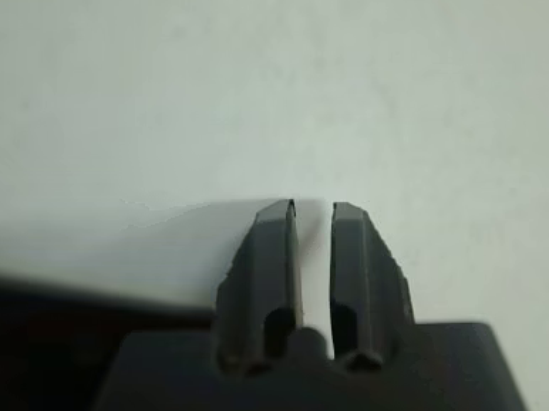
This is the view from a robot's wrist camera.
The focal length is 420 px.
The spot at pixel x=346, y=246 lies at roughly 8.8 centimetres from the camera.
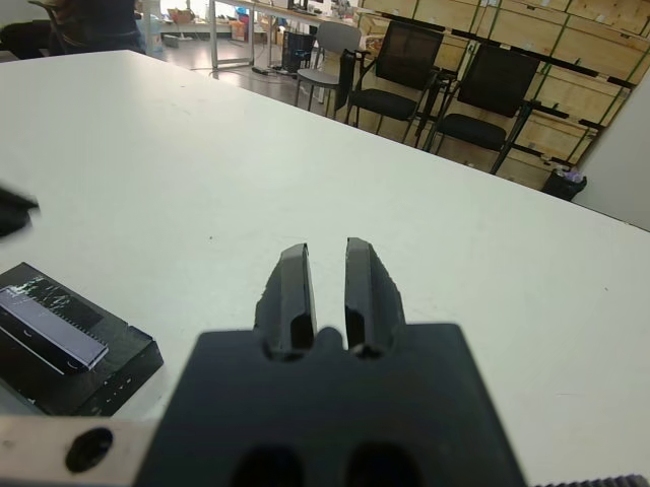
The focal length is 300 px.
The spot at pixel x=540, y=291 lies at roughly 30.2 centimetres from the camera.
